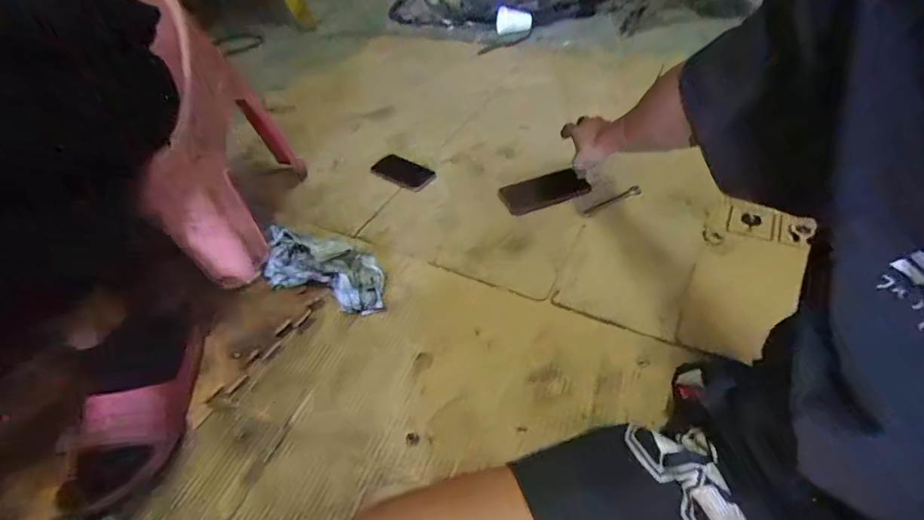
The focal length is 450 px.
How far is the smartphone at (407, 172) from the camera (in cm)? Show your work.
Opposite edges: (376, 162), (430, 183)
Physical size parallel to the image plane ≈ 12.0 cm
Apparent size = √((430 - 376)² + (183 - 162)²) = 58 px
Depth = focal length · physical size / apparent size = 450 · 12.0 / 58 = 93.1 cm
